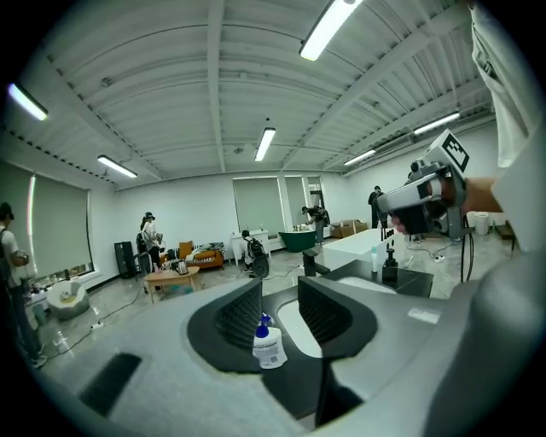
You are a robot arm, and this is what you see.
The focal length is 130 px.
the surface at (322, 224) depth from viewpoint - 4.046 metres.
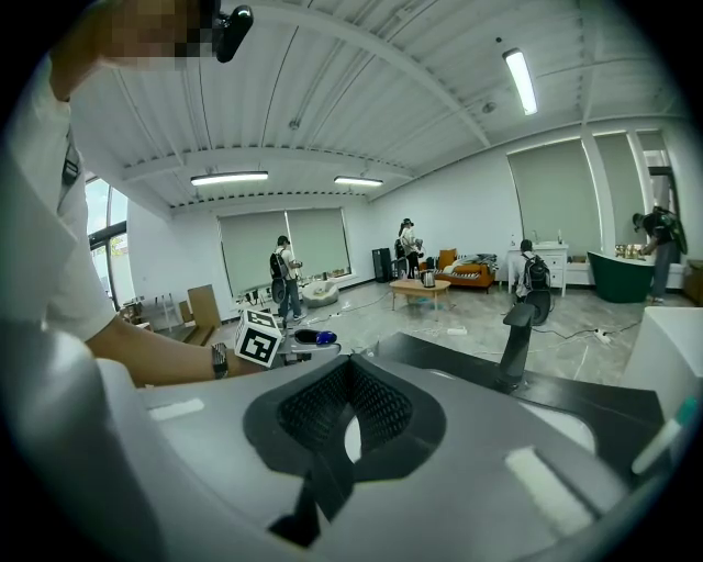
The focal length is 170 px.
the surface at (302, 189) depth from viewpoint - 3.955 metres.
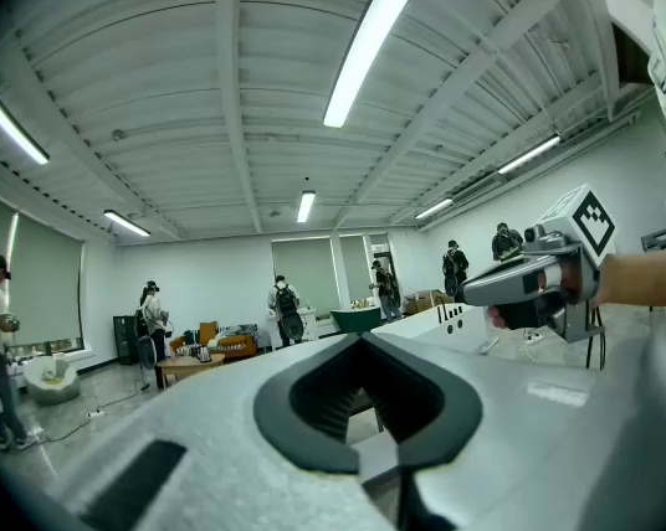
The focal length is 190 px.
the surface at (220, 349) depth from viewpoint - 3.300 metres.
